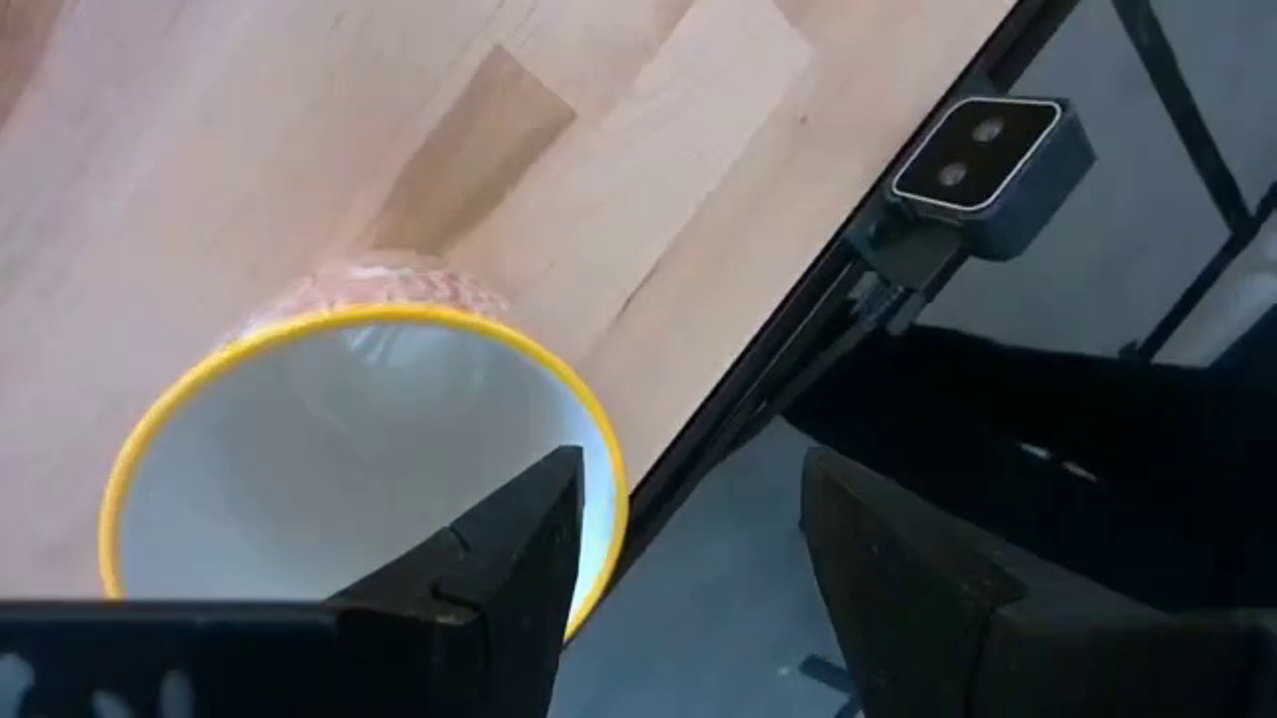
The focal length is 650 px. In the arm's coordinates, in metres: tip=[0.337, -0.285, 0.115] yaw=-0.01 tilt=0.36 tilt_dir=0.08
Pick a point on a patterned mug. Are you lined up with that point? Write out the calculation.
Patterned mug: at (360, 479)
Spot straight below the gripper: (546, 316)
Gap right in the image ≈ -0.065 m
Gap up in the image ≈ -0.049 m
Image right, in the arm's axes = (cos(yaw), sin(yaw)) = (cos(-0.01), sin(-0.01)) = (1.000, -0.010)
Image up, in the arm's axes = (-sin(yaw), cos(yaw)) = (0.010, 1.000)
Move = gap right × image right + gap up × image up = -0.065 × (1.000, -0.010) + (-0.049) × (0.010, 1.000) = (-0.065, -0.048) m
Goal = tip + move = (0.337, -0.285) + (-0.065, -0.048) = (0.272, -0.333) m
Distance to move = √((-0.065)² + (-0.048)²) = 0.081 m
Lined up (within 0.02 m)? 0.081 ≥ 0.02, so no
